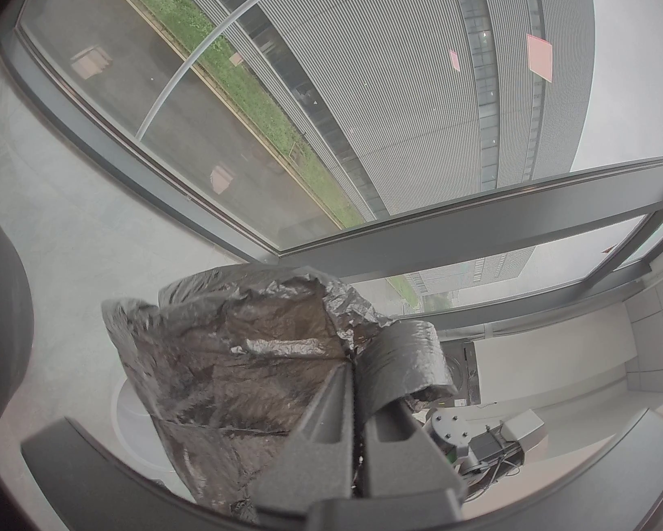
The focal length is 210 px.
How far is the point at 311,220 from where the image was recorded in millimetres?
685

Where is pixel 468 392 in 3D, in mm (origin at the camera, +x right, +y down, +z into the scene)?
(1240, 1221, 1563)

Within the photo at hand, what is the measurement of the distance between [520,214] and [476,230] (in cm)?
14.9

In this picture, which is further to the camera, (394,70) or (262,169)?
(262,169)

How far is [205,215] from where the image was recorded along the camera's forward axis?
0.592 meters

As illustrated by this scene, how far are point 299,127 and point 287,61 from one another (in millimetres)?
142

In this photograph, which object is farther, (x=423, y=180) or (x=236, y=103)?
(x=423, y=180)

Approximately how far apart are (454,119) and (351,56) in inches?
9.82

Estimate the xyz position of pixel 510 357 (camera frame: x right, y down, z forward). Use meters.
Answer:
(1.691, 0.932, 1.520)

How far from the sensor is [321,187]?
55.9 cm

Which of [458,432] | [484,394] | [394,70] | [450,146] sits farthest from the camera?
[484,394]

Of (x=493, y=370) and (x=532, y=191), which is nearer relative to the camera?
(x=532, y=191)

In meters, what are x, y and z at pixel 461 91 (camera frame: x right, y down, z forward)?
(0.248, -0.340, 0.283)

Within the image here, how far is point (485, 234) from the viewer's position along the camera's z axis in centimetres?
47.3

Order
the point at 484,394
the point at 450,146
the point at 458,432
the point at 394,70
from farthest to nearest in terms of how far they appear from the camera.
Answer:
the point at 484,394
the point at 450,146
the point at 394,70
the point at 458,432

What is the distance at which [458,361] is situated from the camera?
1.733 metres

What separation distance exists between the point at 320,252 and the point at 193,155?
49.7 centimetres

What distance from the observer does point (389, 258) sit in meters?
0.599

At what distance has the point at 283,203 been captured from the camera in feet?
2.068

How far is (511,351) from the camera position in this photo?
60.72 inches

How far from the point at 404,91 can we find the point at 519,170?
390mm

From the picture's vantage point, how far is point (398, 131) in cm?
38.4

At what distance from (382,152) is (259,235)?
52.2cm
